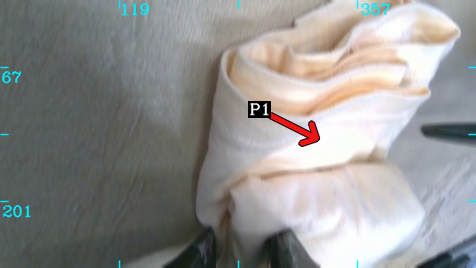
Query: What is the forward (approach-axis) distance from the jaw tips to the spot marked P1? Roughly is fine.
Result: 2 cm
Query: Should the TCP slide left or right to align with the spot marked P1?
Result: right
